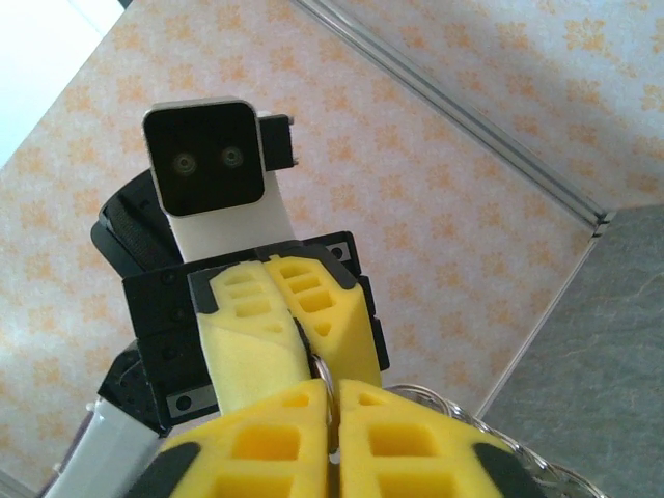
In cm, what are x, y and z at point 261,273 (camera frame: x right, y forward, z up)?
(-2.5, 13.6, -0.9)

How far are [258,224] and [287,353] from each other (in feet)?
0.279

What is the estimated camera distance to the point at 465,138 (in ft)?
2.558

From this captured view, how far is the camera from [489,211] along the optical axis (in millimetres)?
782

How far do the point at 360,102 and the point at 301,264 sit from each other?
2.248ft

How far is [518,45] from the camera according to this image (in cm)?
55.4

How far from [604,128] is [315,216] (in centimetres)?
47.7

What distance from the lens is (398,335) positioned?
76.7cm

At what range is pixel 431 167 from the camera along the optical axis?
2.543 ft

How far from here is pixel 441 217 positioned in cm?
77.6

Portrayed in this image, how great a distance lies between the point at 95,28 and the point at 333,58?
210.7 cm

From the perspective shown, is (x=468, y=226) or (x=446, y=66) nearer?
(x=446, y=66)

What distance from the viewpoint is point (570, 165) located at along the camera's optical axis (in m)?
0.717

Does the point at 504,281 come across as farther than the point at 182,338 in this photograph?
Yes

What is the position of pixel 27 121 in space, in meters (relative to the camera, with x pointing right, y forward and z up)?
(-1.563, 2.034, 0.627)

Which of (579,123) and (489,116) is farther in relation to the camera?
(489,116)

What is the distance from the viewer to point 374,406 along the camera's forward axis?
7.7cm
